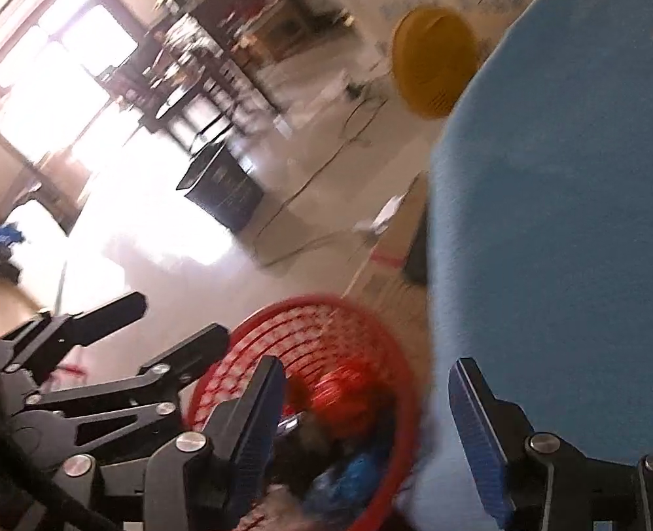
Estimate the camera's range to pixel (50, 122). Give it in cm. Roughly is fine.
I'd say 377 cm.
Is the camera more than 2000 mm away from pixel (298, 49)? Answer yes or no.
yes
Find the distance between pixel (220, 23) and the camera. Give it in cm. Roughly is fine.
Looks like 177 cm.
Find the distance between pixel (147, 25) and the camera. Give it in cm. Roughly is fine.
Approximately 386 cm.
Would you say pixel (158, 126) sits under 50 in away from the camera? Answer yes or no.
no
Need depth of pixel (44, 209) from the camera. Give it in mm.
It's about 3573 mm away.
